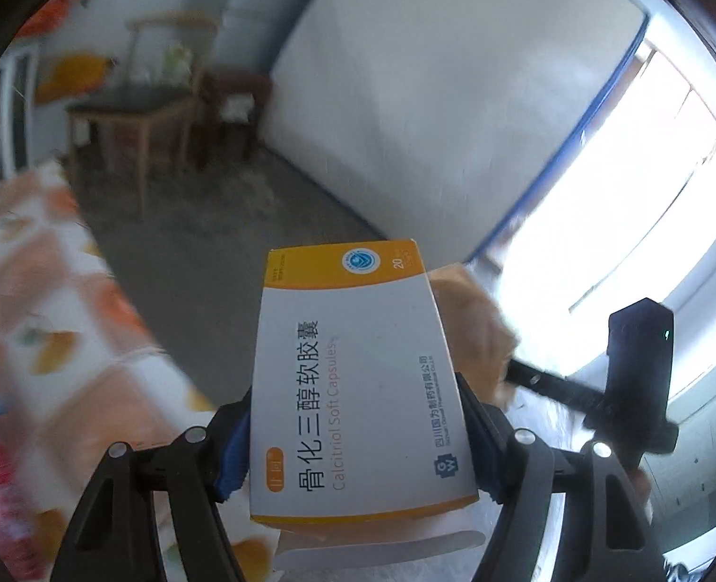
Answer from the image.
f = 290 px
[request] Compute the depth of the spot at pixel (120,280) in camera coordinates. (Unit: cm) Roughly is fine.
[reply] Approximately 63cm.
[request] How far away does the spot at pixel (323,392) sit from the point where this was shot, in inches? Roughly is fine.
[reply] 3in.
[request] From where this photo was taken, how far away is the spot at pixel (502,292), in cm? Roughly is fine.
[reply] About 152cm from the camera.
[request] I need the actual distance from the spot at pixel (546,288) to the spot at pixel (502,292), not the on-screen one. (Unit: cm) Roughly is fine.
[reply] Around 83cm.
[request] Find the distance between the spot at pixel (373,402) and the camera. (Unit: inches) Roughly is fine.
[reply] The depth is 3in.
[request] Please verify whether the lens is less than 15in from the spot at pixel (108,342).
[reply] yes
